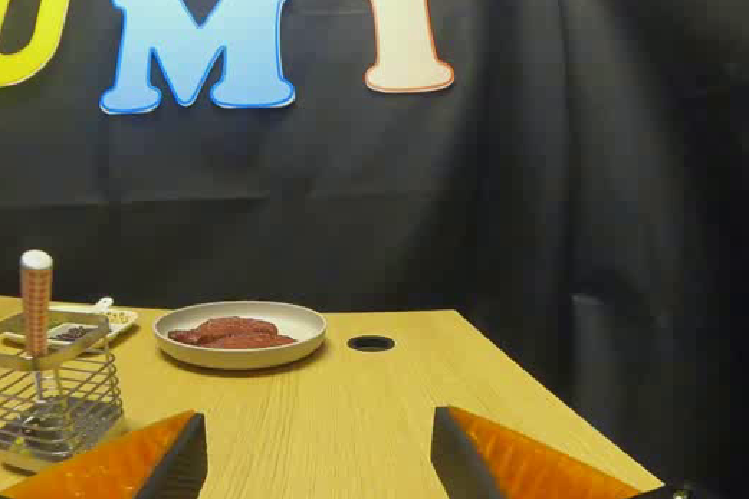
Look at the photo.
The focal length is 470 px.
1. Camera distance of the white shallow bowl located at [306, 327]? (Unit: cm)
It's about 54.9 centimeters away.
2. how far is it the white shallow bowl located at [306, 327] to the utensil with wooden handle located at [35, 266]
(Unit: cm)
Around 40.6 centimeters.
